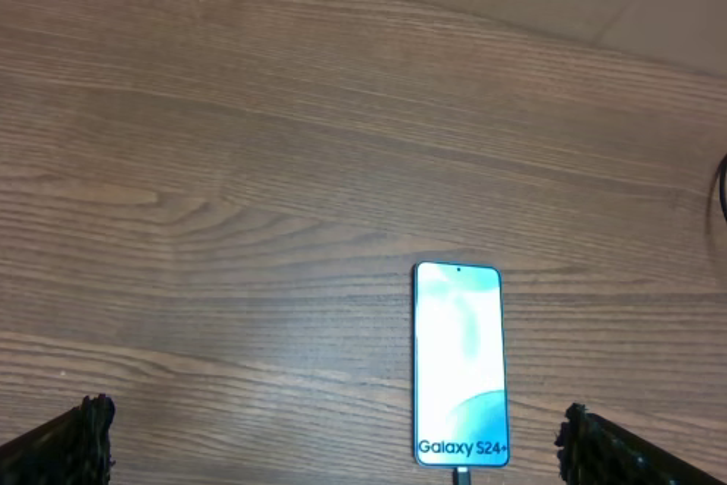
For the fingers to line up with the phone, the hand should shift 9.3 centimeters to the right.
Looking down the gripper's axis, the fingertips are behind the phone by 21.1 centimeters.
